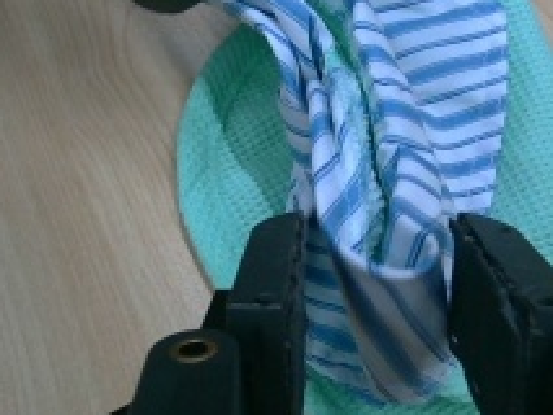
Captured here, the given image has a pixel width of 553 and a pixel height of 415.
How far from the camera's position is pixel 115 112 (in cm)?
18.0

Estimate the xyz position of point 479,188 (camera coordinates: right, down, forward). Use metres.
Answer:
(0.055, -0.005, 0.148)

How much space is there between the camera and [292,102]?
13.8 cm

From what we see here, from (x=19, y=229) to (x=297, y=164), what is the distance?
82mm

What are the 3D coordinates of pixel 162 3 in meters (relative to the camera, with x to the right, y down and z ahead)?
(-0.028, -0.051, 0.146)

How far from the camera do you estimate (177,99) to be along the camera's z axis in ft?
0.598

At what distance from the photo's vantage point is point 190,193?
0.533 ft

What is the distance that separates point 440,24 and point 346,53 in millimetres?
42

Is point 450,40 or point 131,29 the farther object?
point 131,29

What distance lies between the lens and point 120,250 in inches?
6.29

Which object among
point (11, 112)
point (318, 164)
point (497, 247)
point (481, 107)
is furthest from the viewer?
point (11, 112)

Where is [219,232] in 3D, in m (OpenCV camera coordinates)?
(-0.015, 0.007, 0.159)

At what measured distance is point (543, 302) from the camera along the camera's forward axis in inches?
2.72

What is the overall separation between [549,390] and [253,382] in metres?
0.038

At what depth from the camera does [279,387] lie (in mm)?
73

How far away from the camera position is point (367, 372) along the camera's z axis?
0.115 m

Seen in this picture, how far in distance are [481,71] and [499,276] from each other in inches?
3.91

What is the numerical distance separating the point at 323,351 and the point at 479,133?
0.252 feet

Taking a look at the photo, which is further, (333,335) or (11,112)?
(11,112)

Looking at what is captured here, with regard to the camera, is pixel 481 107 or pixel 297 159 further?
pixel 481 107

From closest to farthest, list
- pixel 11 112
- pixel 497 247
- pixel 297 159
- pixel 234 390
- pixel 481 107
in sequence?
1. pixel 234 390
2. pixel 497 247
3. pixel 297 159
4. pixel 481 107
5. pixel 11 112

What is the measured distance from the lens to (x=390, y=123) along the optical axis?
0.115 meters

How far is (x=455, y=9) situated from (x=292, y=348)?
5.09 inches
